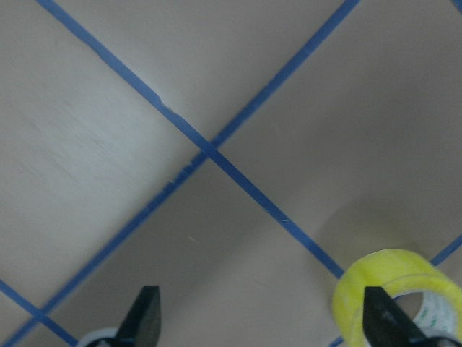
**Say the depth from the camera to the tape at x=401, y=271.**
0.289 m

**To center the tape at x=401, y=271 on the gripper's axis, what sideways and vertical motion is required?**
0.134 m to the right, then 0.040 m down

